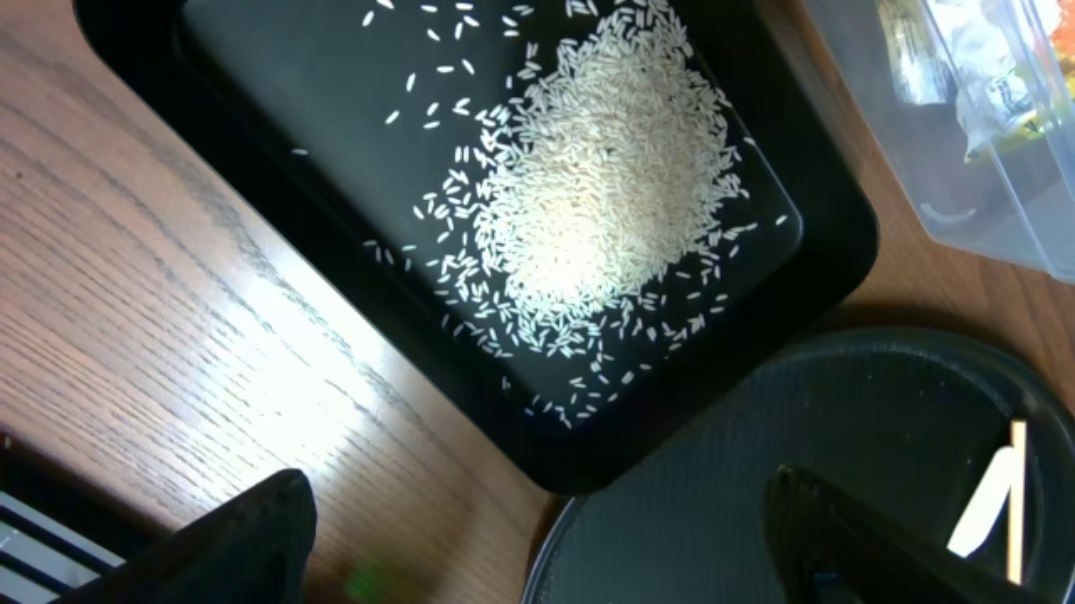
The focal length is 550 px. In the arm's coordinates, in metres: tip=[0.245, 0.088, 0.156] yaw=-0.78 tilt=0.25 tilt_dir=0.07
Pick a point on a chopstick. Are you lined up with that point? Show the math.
Chopstick: at (1017, 495)
Where the gripper would land: (483, 279)
Error right in the picture ≈ 0.322 m
Error up in the picture ≈ -0.142 m
Picture right, in the arm's axes = (cos(yaw), sin(yaw)) = (cos(-0.78), sin(-0.78)) = (0.711, -0.703)
Picture up, in the arm's axes = (-sin(yaw), cos(yaw)) = (0.703, 0.711)
Move = error right × picture right + error up × picture up = 0.322 × (0.711, -0.703) + (-0.142) × (0.703, 0.711) = (0.129, -0.327) m
New position = tip + move = (0.245, 0.088) + (0.129, -0.327) = (0.374, -0.239) m
Length of the move = √(0.129² + (-0.327)²) = 0.352 m
Lined up (within 0.02 m)? 0.352 ≥ 0.02, so no
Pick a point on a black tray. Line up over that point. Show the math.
Black tray: at (259, 74)
Where the gripper would land: (483, 279)
Error right in the picture ≈ -0.088 m
Error up in the picture ≈ 0.087 m
Picture right, in the arm's axes = (cos(yaw), sin(yaw)) = (cos(-0.78), sin(-0.78)) = (0.711, -0.703)
Picture up, in the arm's axes = (-sin(yaw), cos(yaw)) = (0.703, 0.711)
Move = error right × picture right + error up × picture up = -0.088 × (0.711, -0.703) + 0.087 × (0.703, 0.711) = (-0.001, 0.124) m
New position = tip + move = (0.245, 0.088) + (-0.001, 0.124) = (0.244, 0.212) m
Length of the move = √((-0.001)² + 0.124²) = 0.124 m
Lined up already (within 0.02 m)? 0.124 ≥ 0.02, so no
